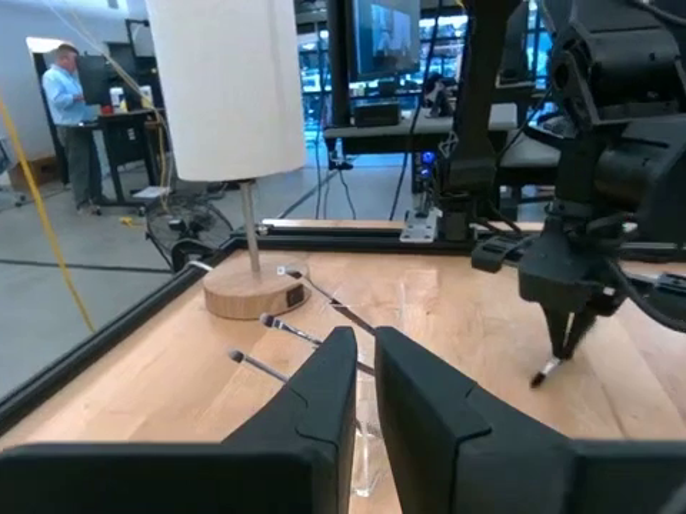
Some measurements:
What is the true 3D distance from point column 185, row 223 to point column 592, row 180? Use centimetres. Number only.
271.9
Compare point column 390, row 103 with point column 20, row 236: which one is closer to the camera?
point column 390, row 103
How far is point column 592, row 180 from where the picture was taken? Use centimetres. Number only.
35.3
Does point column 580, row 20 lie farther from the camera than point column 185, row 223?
No
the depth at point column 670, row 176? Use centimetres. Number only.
30.7
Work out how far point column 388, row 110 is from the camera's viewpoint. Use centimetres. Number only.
115.6
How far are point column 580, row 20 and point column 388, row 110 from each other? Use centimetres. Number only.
81.3
